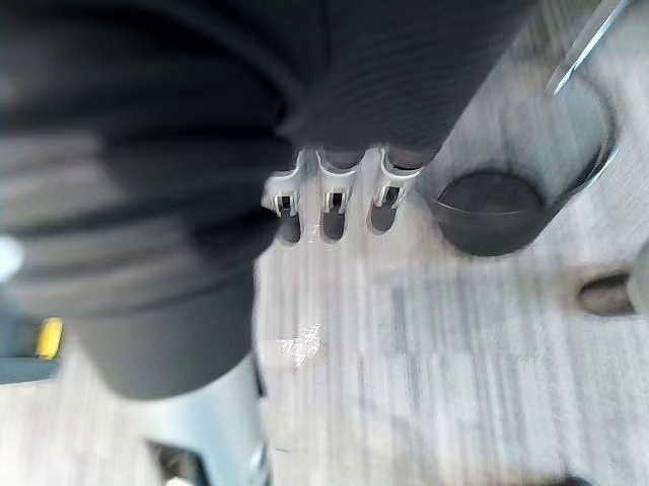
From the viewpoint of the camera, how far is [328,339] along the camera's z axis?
642 mm

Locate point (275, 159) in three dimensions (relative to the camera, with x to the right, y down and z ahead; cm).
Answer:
(-0.8, -1.8, 5.9)

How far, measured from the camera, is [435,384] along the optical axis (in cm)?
53.9

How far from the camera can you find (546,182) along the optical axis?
0.513 metres

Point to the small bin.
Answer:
(507,213)

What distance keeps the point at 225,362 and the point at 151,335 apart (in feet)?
0.048

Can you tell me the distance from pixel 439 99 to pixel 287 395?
26.99 inches

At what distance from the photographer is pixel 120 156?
0.042m

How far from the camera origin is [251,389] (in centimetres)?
6.5

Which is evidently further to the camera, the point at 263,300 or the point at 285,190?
the point at 263,300

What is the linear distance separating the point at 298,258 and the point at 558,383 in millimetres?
517

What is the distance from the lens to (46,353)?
99.2cm

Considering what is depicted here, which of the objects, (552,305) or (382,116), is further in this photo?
(552,305)

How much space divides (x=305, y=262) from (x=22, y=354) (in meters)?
0.964

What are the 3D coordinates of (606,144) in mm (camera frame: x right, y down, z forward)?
(457, -175, 473)

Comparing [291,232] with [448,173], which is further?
[448,173]

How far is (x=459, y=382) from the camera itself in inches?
20.63

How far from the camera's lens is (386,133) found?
75mm
